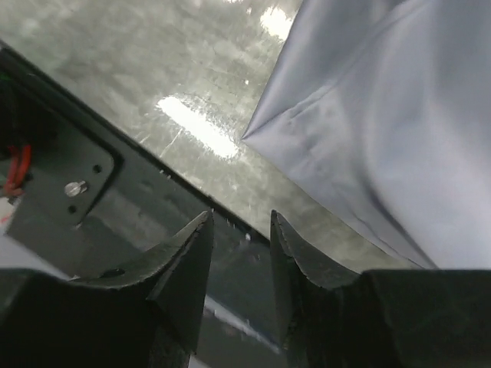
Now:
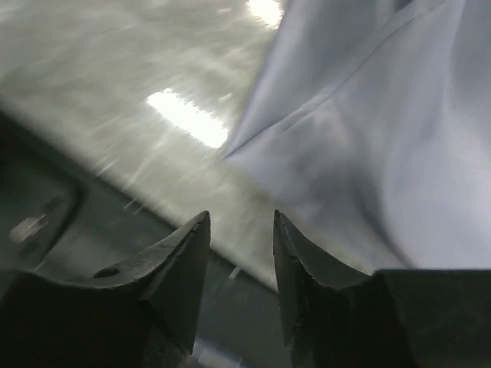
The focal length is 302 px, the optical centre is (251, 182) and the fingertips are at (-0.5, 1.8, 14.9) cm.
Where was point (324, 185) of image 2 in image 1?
[328, 163]
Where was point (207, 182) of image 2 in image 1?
[228, 157]
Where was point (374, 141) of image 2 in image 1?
[368, 127]
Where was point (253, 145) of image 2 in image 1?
[268, 128]
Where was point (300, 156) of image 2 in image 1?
[307, 138]
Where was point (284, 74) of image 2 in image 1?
[296, 66]
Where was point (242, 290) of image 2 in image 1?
[254, 251]
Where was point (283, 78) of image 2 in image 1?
[295, 69]
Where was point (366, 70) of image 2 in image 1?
[361, 65]
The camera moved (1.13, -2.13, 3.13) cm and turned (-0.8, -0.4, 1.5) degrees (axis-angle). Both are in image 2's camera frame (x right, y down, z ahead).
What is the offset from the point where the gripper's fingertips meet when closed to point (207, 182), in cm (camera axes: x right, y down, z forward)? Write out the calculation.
Match in image 1: (228, 157)
Lens distortion: small
Corrected for the turn = (228, 157) rotated by (0.8, 0.4, -1.5) degrees = (229, 153)
Shift in y = 153 - 182 = -29 px
Pixels from centre = 153 - 182 = -29 px
Depth = (focal length * move down - pixels from centre * move ahead) / shift = (302 * (-2.13) - (-29) * 3.13) / (-29) = (-643.26 - (-90.77)) / (-29) = -552.49 / (-29) = 19.1 cm
Right of the camera = (x - centre x) * depth / focal length = (207 - 251) * 19.1 / 302 = -2.8 cm
Down from the camera = (y - centre y) * depth / focal length = (182 - 182) * 19.1 / 302 = 0.0 cm
Offset = (right, down, depth) - fingertips = (-2.8, 0.0, 19.1) - (-0.5, 1.8, 14.9) = (-2.3, -1.8, 4.2) cm
If I closed now, would that point be between the fingertips? no
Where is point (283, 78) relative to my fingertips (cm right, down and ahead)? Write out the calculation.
Match in image 1: (295, 69)
Lens distortion: small, but there's too little parallax to triangulate reliably
Estimated depth ≈ 16.5 cm
Right of the camera = (x - centre x) * depth / focal length = (283 - 251) * 16.5 / 302 = 1.7 cm
Down from the camera = (y - centre y) * depth / focal length = (78 - 182) * 16.5 / 302 = -5.7 cm
Offset = (right, down, depth) - fingertips = (1.7, -5.7, 16.5) - (-0.5, 1.8, 14.9) = (2.2, -7.5, 1.6) cm
If I closed now, would that point be between the fingertips? no
